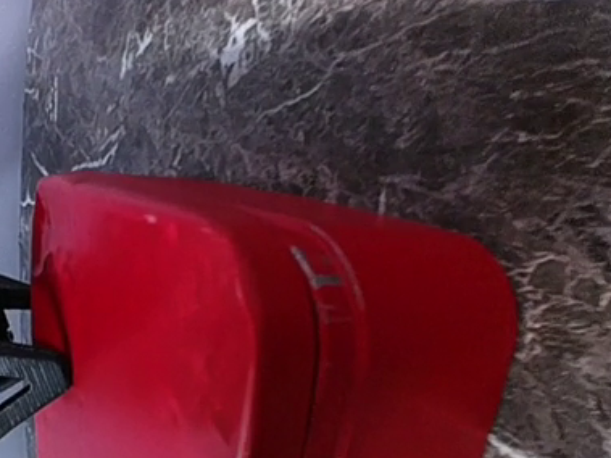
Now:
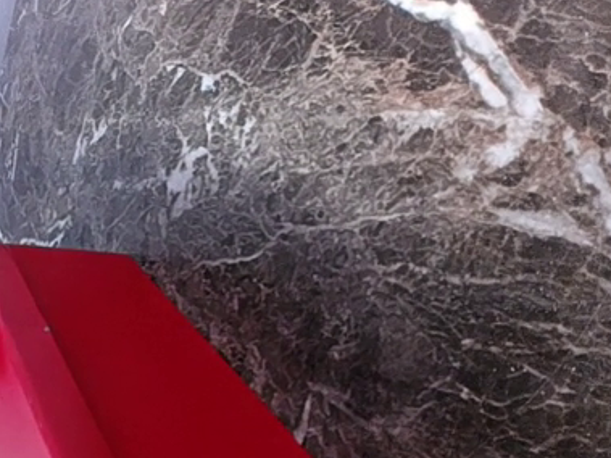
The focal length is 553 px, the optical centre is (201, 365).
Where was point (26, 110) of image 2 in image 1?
[63, 52]
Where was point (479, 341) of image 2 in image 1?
[525, 90]
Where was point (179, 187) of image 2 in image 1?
[233, 59]
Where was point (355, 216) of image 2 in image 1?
[400, 28]
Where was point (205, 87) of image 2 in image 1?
out of view
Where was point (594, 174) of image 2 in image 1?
out of view
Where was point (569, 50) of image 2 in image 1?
out of view
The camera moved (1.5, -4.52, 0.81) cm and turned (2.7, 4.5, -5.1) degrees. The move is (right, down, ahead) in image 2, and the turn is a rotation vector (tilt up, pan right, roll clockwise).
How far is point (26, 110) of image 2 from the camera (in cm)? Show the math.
Match in image 1: (63, 52)
Lens distortion: too large to triangulate
Depth by eye ≈ 37.4 cm
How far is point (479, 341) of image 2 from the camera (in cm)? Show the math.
Match in image 1: (525, 90)
Lens distortion: too large to triangulate
Depth by eye ≈ 9.8 cm
